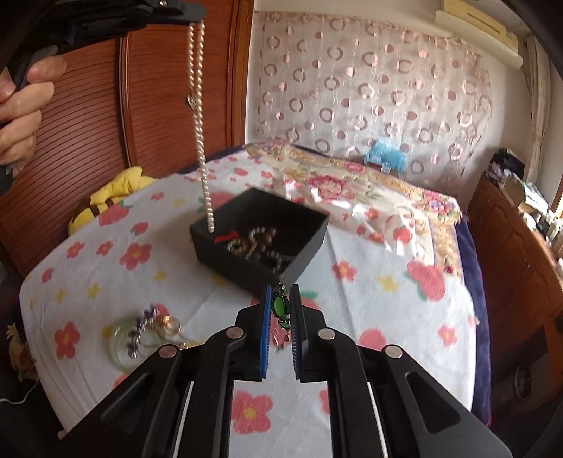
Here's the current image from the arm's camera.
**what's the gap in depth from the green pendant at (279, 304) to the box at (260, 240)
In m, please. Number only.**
0.146

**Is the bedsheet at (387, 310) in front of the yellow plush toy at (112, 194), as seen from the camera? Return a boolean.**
true

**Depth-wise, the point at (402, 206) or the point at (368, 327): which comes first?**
point at (368, 327)

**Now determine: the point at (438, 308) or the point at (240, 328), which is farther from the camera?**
point at (438, 308)

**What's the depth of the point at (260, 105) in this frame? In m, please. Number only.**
1.932

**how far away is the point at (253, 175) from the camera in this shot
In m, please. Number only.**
1.026

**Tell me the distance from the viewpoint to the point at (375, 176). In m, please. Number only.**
1.181

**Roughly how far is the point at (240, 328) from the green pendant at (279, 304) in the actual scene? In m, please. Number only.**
0.039

